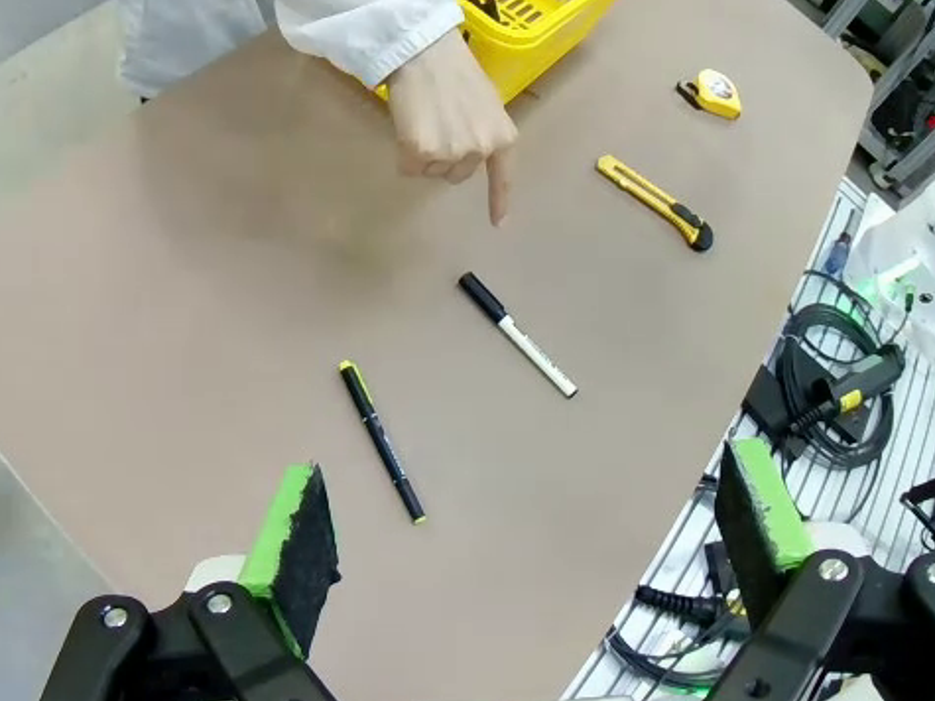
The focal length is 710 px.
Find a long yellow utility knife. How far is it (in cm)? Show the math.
Pixel: (697, 233)
Edge pixels: (603, 156), (711, 245)
Size in the image = √((711 - 603)² + (245 - 156)²) = 140 px
Physical size ≈ 14.6 cm
Depth = focal length · physical size / size in the image = 710 · 14.6 / 140 = 74.0 cm
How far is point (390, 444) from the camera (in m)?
0.52
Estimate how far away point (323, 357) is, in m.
0.54
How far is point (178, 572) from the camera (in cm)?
43.4
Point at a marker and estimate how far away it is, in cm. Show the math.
Pixel: (469, 282)
Edge pixels: (464, 277), (573, 395)
Size in the image = √((573 - 464)² + (395 - 277)²) = 161 px
Physical size ≈ 13.7 cm
Depth = focal length · physical size / size in the image = 710 · 13.7 / 161 = 60.4 cm
